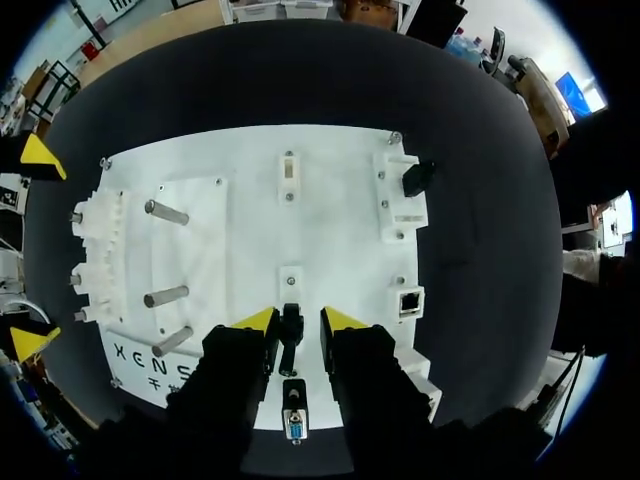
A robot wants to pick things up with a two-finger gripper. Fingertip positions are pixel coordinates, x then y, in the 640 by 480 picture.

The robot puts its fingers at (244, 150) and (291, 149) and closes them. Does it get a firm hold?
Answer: No

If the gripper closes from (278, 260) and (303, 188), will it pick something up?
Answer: No

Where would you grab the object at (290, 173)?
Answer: [[264, 177], [314, 178]]

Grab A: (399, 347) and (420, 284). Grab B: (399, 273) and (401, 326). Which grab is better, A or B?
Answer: B

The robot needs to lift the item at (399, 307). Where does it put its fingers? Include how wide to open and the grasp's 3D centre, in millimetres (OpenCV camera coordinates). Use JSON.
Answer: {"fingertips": [[388, 333], [414, 269]], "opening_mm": 50, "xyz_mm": [67, 49, 135]}

